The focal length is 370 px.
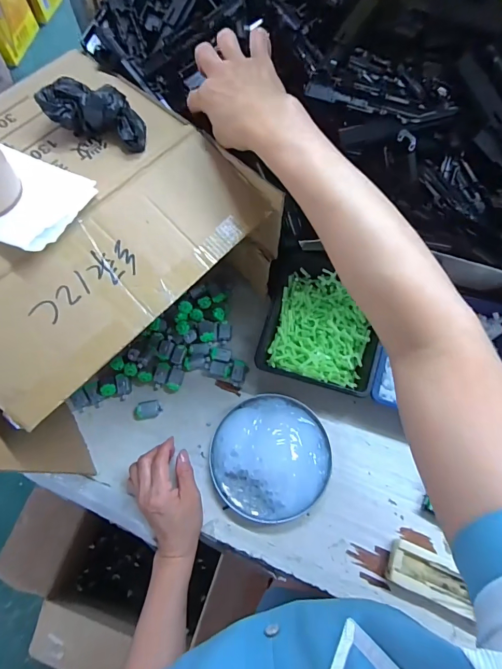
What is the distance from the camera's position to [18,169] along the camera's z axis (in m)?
0.339

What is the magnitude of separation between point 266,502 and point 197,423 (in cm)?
13.0

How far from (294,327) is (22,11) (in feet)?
7.268

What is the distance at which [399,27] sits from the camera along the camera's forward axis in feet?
1.333

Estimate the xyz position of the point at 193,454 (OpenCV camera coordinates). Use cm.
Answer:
(-7.3, 15.2, 47.2)

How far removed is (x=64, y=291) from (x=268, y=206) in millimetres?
200

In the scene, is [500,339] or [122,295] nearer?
[122,295]

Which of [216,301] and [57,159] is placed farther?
[216,301]

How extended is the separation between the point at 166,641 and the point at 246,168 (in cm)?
47.4

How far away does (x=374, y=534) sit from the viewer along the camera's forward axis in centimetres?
43.5

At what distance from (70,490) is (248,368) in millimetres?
270

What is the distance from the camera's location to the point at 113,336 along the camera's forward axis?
1.032 feet

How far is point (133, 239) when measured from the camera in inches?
13.06

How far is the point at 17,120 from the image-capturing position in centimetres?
36.9

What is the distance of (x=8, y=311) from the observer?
30.1cm

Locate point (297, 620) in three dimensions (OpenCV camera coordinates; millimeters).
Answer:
(38, 230, 299)

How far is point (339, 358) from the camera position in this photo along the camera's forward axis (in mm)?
480

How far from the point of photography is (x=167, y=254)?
0.337m

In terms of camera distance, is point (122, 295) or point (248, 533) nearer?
point (122, 295)

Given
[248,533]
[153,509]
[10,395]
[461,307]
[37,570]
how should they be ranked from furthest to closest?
1. [37,570]
2. [248,533]
3. [153,509]
4. [10,395]
5. [461,307]

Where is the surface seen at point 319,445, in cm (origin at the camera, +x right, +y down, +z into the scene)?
(8.5, 13.7, 45.8)

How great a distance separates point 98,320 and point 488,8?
0.508 meters

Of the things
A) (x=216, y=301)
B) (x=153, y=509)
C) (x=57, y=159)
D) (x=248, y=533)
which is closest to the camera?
(x=57, y=159)
